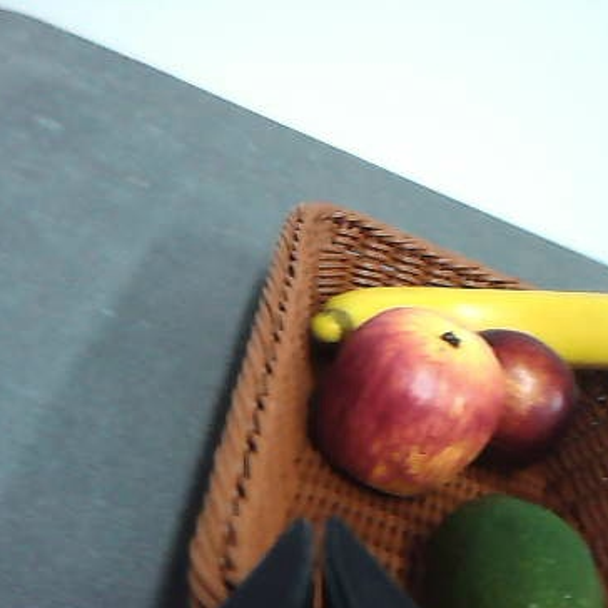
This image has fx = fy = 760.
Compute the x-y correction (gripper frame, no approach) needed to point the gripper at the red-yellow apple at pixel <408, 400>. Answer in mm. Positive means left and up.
(-32, -40)
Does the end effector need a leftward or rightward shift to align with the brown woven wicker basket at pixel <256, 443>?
left
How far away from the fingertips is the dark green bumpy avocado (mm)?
124
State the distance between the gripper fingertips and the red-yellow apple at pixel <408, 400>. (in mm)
156
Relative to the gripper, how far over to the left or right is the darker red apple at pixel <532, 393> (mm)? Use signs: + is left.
-91
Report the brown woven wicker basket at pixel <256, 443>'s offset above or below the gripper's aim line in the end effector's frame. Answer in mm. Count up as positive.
-31
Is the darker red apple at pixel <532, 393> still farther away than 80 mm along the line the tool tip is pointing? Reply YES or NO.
YES
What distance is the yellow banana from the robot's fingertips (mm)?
269
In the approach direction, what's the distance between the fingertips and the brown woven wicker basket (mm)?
95
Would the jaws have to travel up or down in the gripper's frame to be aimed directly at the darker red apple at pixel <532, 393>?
down
